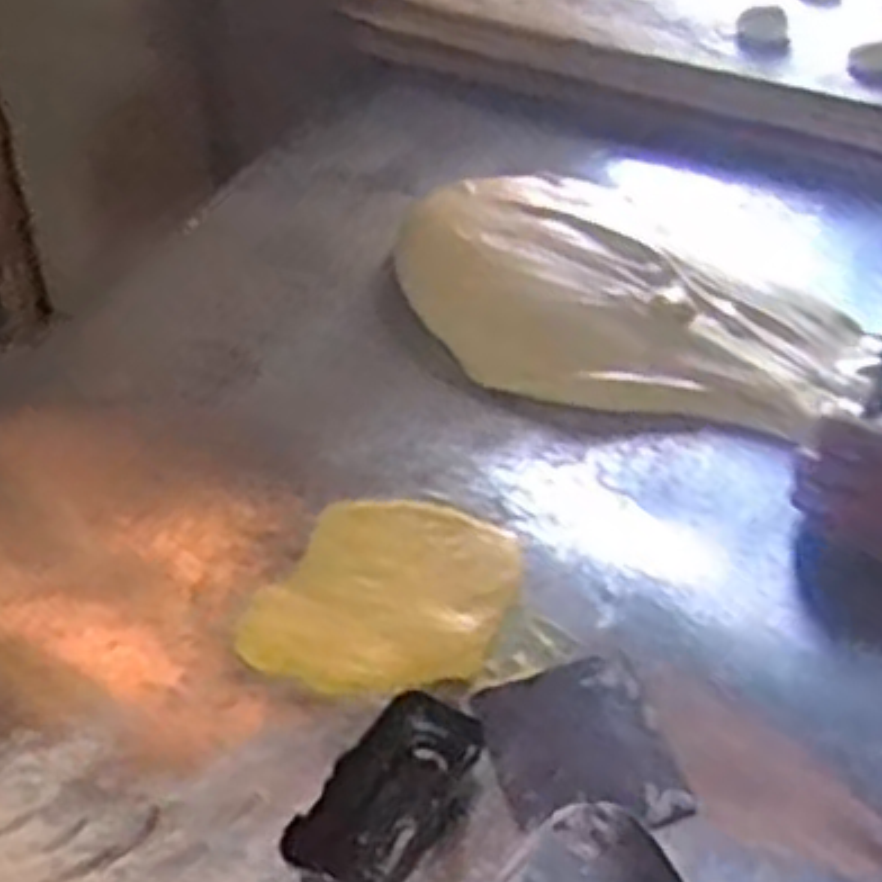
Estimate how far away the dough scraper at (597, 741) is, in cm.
67.4
